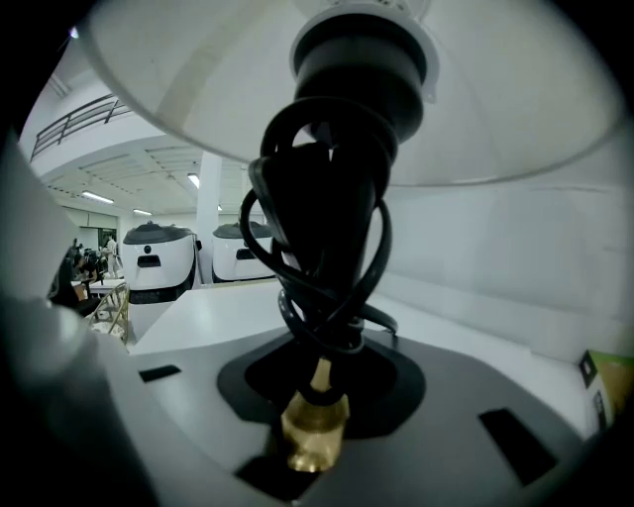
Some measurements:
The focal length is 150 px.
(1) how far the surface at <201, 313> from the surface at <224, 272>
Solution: It comes to 0.702 meters.
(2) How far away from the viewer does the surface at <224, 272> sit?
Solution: Its depth is about 0.906 meters.
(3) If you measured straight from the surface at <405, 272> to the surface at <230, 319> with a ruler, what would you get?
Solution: Straight line: 0.438 meters.
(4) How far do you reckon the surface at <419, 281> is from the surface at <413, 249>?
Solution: Approximately 0.081 meters.
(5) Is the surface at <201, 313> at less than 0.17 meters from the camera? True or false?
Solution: False
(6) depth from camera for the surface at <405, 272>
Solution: Close to 0.352 meters.
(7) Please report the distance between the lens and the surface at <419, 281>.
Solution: I'd say 0.308 meters.
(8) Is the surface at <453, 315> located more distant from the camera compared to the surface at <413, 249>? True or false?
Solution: False
